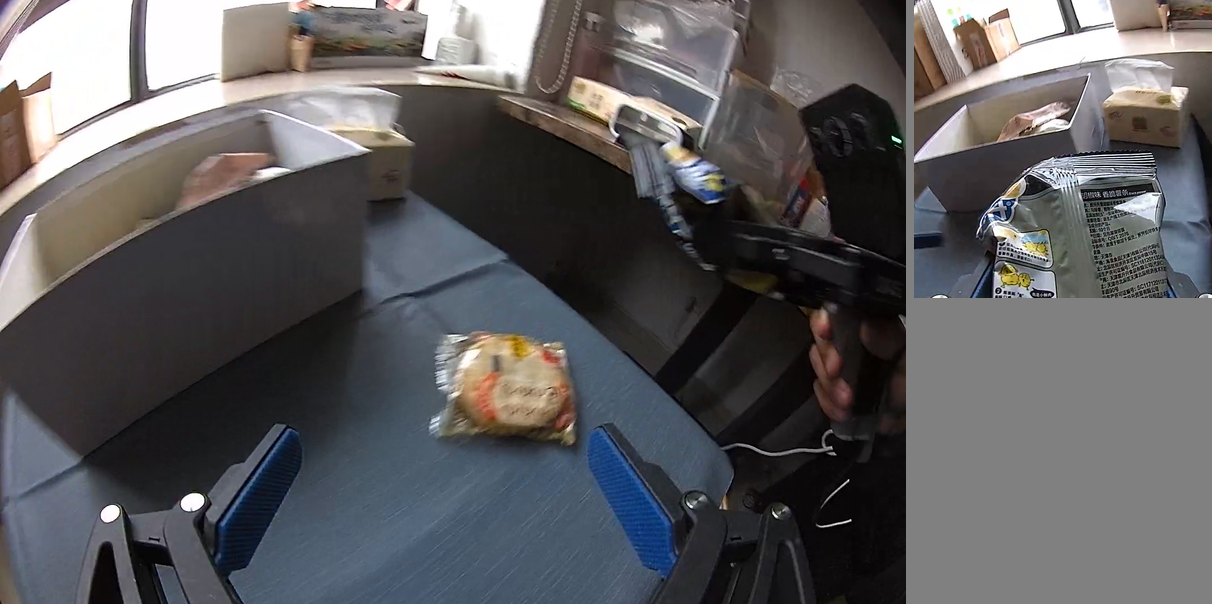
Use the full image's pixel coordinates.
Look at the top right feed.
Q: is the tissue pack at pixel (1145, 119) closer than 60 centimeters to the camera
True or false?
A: True
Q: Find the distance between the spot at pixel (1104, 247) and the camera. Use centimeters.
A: 8.7 centimeters
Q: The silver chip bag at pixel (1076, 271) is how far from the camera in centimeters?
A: 8.0 centimeters
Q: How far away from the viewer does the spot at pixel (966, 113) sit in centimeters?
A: 53.4 centimeters
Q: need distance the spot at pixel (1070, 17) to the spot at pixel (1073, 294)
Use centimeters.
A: 108.1 centimeters
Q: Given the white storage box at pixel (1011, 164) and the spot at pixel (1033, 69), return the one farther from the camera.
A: The spot at pixel (1033, 69)
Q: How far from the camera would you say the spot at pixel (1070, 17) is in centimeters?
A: 96.7 centimeters
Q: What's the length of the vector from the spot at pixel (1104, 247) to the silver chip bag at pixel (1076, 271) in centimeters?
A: 1.4 centimeters
